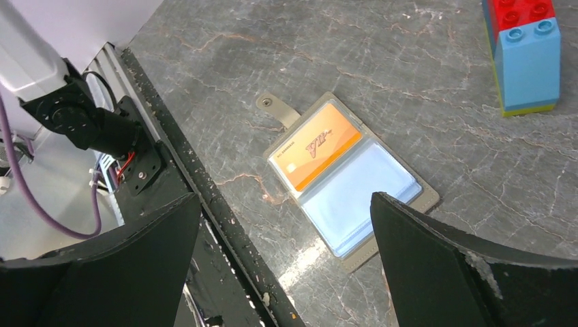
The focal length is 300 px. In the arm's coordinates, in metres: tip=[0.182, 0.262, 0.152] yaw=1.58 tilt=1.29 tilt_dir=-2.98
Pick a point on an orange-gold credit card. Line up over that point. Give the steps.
Orange-gold credit card: pixel (328, 135)
Spot straight below the gripper: (356, 231)
Gap right in the image ≈ -0.020 m
Gap up in the image ≈ 0.097 m
Image right, in the arm's axes = (cos(yaw), sin(yaw)) = (cos(1.58), sin(1.58)) = (-0.009, 1.000)
Image up, in the arm's axes = (-sin(yaw), cos(yaw)) = (-1.000, -0.009)
Move = gap right × image right + gap up × image up = -0.020 × (-0.009, 1.000) + 0.097 × (-1.000, -0.009) = (-0.097, -0.021) m
Goal = tip + move = (0.182, 0.262) + (-0.097, -0.021) = (0.085, 0.241) m
Length of the move = √((-0.097)² + (-0.021)²) = 0.099 m
Lined up to begin with (within 0.02 m)? 0.099 ≥ 0.02, so no
